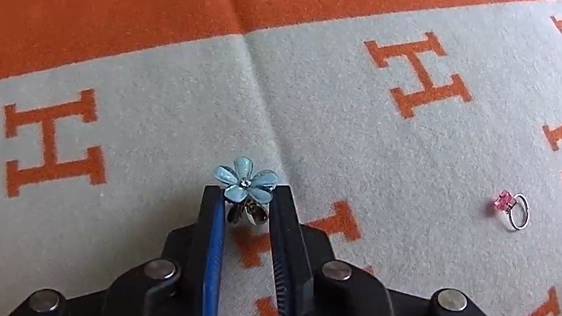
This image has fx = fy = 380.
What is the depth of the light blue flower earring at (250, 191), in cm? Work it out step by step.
Physical size ~ 2.5 cm
Edges: (240, 157), (260, 224)
Size in the image = sqrt((260 - 240)**2 + (224 - 157)**2) = 70 px
Depth = focal length * physical size / size in the image = 380 * 2.5 / 70 = 13.6 cm
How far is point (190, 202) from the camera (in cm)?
13.6
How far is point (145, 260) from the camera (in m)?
0.12
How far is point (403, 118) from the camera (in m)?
0.16
